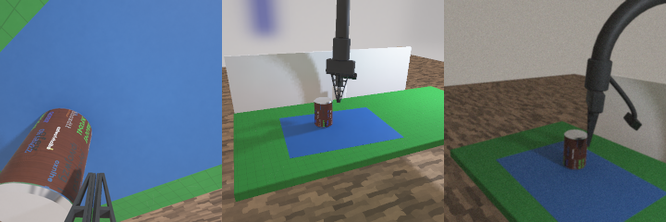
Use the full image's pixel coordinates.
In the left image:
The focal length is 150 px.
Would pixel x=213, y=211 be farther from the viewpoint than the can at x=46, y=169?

yep

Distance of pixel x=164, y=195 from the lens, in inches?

Looks like 12 in.

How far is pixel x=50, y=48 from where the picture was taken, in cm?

Roughly 16 cm from the viewpoint.

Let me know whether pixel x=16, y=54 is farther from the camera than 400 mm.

nope

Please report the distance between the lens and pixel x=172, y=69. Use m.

Approximately 0.17 m.

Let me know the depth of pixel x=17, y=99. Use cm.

It's about 19 cm away.

